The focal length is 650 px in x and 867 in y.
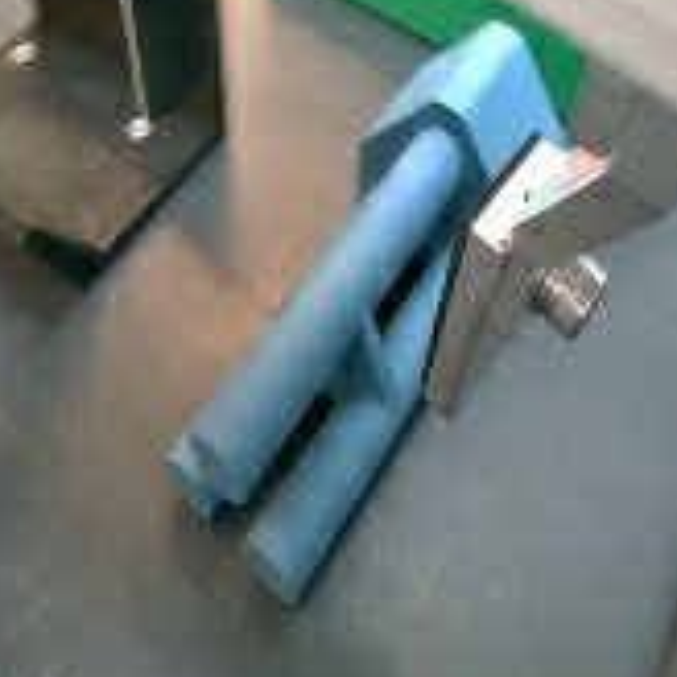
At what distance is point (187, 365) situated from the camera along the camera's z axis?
8.73 inches

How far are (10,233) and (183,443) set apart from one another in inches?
3.16

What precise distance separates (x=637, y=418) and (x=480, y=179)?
0.265 feet

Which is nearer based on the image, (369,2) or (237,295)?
(237,295)

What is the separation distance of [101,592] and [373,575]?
0.260 ft

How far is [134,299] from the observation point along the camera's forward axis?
0.769 ft

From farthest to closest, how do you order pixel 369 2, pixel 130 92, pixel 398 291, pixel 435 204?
1. pixel 369 2
2. pixel 130 92
3. pixel 398 291
4. pixel 435 204

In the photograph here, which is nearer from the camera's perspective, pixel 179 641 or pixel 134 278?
pixel 179 641

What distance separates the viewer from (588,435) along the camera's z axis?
220 mm

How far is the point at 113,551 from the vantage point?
18.7 centimetres

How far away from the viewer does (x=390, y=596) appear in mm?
188

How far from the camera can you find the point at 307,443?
209mm

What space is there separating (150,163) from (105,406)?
0.09 meters

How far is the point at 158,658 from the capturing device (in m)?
0.17

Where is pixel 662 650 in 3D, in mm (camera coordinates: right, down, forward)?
(89, 65, 187)

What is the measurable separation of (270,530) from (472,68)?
12.7 centimetres

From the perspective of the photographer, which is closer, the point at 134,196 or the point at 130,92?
the point at 134,196

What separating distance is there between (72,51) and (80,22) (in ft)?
0.04

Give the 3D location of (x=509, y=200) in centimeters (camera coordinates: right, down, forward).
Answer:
(2.9, -1.8, 11.4)

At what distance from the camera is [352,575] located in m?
0.19

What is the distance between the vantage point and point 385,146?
227 mm

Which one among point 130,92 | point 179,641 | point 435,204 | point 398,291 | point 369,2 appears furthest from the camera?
point 369,2

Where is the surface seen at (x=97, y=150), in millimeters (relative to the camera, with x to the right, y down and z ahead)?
(-102, -60, 263)
